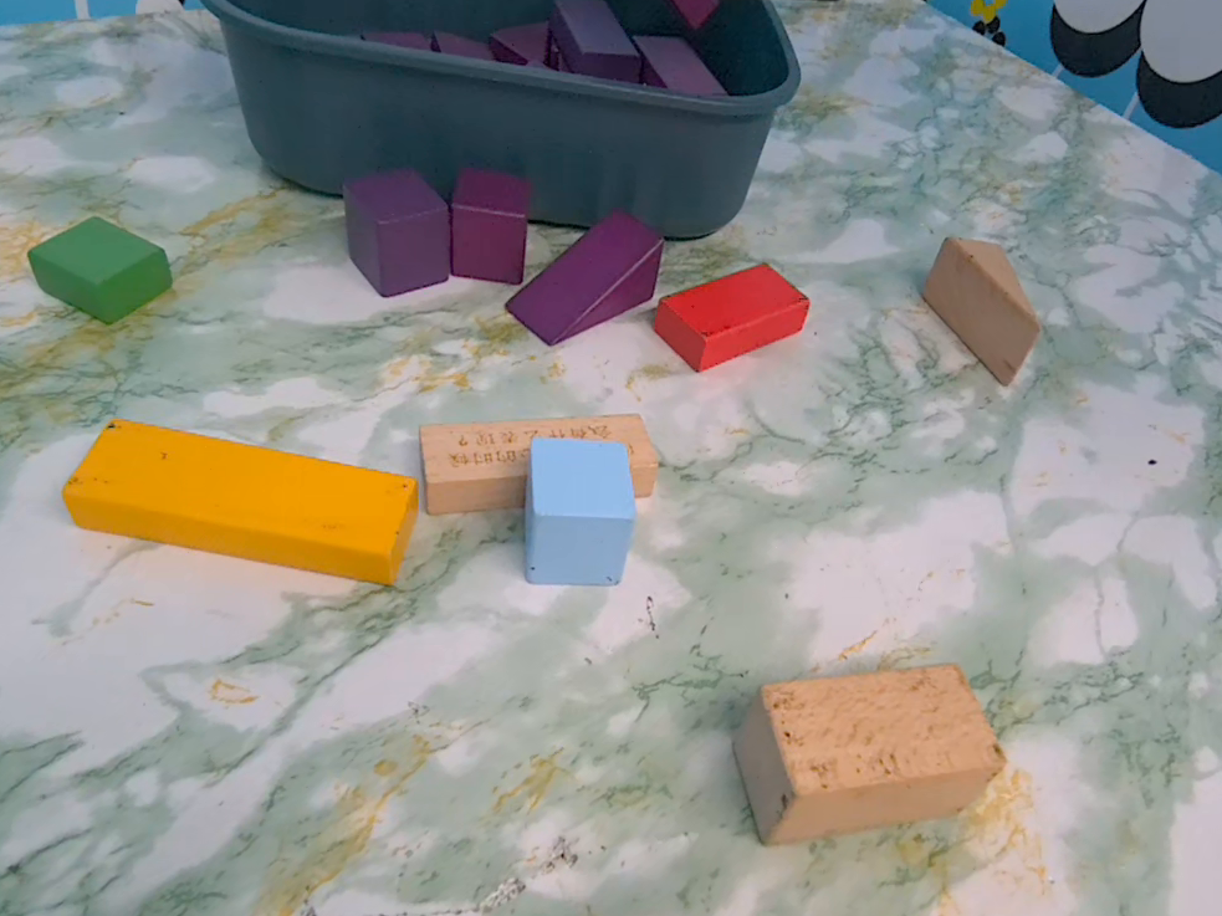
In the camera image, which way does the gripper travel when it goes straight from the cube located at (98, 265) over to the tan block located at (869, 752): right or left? right
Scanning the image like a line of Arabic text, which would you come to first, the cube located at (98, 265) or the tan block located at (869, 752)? the tan block
